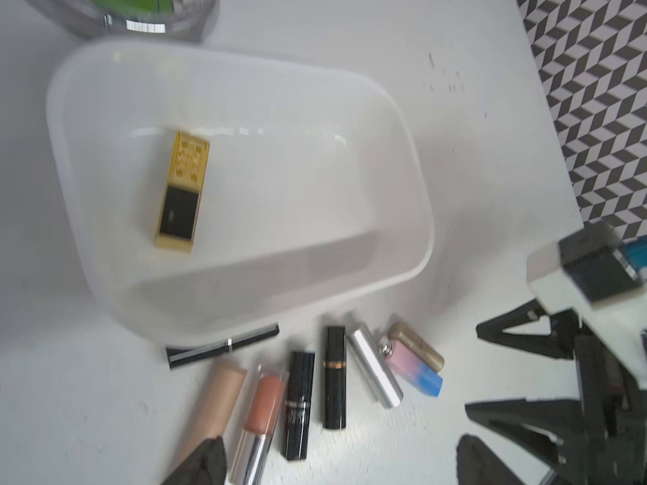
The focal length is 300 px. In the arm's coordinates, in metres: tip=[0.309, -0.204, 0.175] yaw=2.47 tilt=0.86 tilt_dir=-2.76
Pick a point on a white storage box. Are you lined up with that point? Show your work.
White storage box: pixel (407, 157)
Going straight down, the gripper lands at: (223, 391)
Error right in the picture ≈ 0.132 m
Error up in the picture ≈ 0.183 m
Picture right, in the arm's axes = (cos(yaw), sin(yaw)) = (cos(2.47), sin(2.47)) = (-0.783, 0.622)
Picture up, in the arm's axes = (-sin(yaw), cos(yaw)) = (-0.622, -0.783)
Move = error right · picture right + error up · picture up = 0.132 · (-0.783, 0.622) + 0.183 · (-0.622, -0.783) = (-0.217, -0.061) m
Goal = tip + move = (0.309, -0.204) + (-0.217, -0.061) = (0.092, -0.265) m
Distance to move = √((-0.217)² + (-0.061)²) = 0.225 m
Lined up (within 0.02 m)? 0.225 ≥ 0.02, so no
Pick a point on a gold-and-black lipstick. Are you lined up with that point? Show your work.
Gold-and-black lipstick: pixel (182, 192)
Going straight down, the gripper lands at: (223, 391)
Error right in the picture ≈ -0.041 m
Error up in the picture ≈ 0.129 m
Picture right, in the arm's axes = (cos(yaw), sin(yaw)) = (cos(2.47), sin(2.47)) = (-0.783, 0.622)
Picture up, in the arm's axes = (-sin(yaw), cos(yaw)) = (-0.622, -0.783)
Move = error right · picture right + error up · picture up = -0.041 · (-0.783, 0.622) + 0.129 · (-0.622, -0.783) = (-0.048, -0.127) m
Goal = tip + move = (0.309, -0.204) + (-0.048, -0.127) = (0.261, -0.331) m
Distance to move = √((-0.048)² + (-0.127)²) = 0.136 m
Lined up (within 0.02 m)? 0.136 ≥ 0.02, so no
